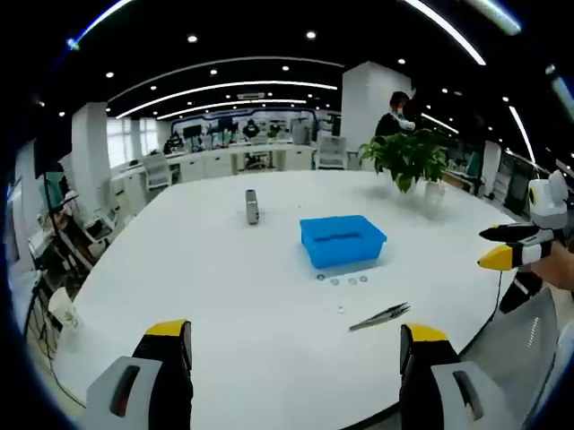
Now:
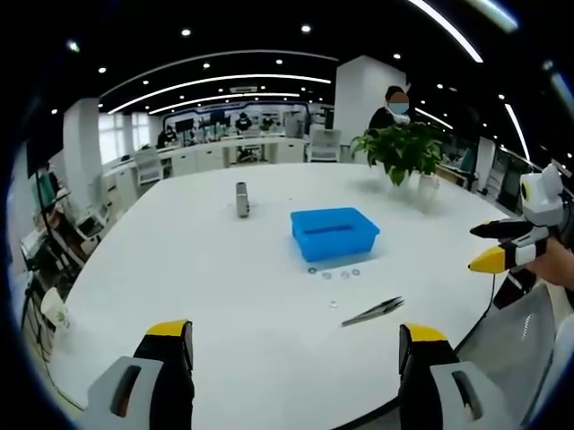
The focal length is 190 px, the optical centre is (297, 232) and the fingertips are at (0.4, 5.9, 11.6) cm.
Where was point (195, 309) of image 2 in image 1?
[199, 313]
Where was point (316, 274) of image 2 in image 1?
[324, 281]
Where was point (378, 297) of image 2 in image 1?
[384, 304]
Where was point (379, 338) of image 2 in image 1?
[385, 343]
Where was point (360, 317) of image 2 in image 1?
[367, 322]
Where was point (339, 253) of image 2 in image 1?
[347, 260]
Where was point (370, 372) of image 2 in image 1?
[375, 377]
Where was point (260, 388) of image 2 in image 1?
[264, 391]
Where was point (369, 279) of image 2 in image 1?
[376, 285]
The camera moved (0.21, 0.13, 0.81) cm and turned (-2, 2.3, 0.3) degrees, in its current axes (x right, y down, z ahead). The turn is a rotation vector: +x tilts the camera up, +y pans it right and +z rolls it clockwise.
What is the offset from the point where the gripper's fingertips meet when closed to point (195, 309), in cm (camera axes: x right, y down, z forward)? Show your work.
Match in image 1: (199, 313)
Lens distortion: too large to triangulate
Estimated depth ≈ 24.8 cm
Right of the camera ≈ -16.2 cm
Down from the camera ≈ 12.0 cm
From the fingertips = (right, down, depth) − fingertips = (-16.2, 12.0, 24.8) − (0.4, 5.9, 11.6) = (-16.6, 6.1, 13.2) cm
Would closing now pinch that exact spot? no
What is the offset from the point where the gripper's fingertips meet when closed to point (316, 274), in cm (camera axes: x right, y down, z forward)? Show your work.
Match in image 1: (324, 281)
Lens distortion: small
Without the rotation = (324, 281) rotated by (2, -2.3, -0.3) degrees = (316, 274)
Parallax in x = 316 − 316 = 0 px, too small to triangulate
Estimated depth ≈ 33.2 cm
Right of the camera ≈ 3.2 cm
Down from the camera ≈ 7.5 cm
From the fingertips = (right, down, depth) − fingertips = (3.2, 7.5, 33.2) − (0.4, 5.9, 11.6) = (2.8, 1.6, 21.6) cm
Would closing now pinch that exact spot? no
